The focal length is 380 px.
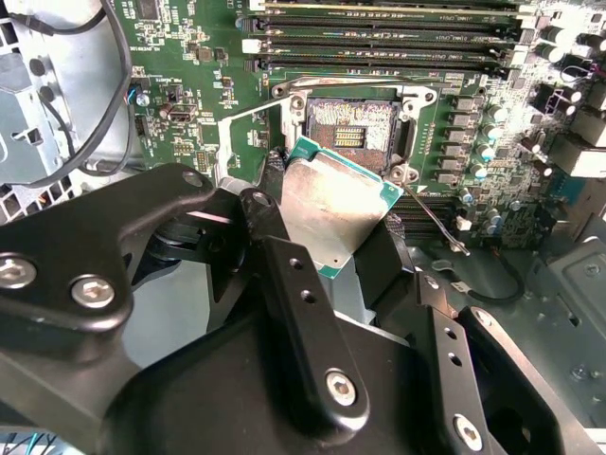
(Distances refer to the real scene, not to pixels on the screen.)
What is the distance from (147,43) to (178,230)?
0.549 feet

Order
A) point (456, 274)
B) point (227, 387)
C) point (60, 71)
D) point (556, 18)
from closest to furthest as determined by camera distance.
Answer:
point (227, 387), point (556, 18), point (60, 71), point (456, 274)

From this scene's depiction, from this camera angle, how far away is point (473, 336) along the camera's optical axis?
4.18 inches

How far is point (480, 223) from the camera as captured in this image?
289mm

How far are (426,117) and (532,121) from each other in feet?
0.228

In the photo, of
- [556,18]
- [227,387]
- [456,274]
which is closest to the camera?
[227,387]

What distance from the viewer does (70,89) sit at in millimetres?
244

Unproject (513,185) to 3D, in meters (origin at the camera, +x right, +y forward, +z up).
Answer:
(0.153, 0.268, 0.029)

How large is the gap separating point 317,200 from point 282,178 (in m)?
0.017

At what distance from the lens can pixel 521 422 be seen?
0.290 feet

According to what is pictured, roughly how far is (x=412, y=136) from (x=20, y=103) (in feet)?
0.697

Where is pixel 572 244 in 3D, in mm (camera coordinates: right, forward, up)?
(188, 257, -13)

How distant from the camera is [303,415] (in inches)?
2.37

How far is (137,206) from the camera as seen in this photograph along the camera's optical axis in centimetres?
8.7

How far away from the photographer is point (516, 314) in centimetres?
25.0

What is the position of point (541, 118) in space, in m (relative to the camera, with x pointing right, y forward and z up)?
(0.155, 0.240, 0.069)

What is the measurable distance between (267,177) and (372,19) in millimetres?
133

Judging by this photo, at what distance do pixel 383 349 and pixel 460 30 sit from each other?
20.0 centimetres

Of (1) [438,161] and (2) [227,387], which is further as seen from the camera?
(1) [438,161]

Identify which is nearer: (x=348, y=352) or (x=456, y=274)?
(x=348, y=352)

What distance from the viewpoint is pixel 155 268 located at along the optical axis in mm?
108

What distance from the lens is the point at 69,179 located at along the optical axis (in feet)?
0.915
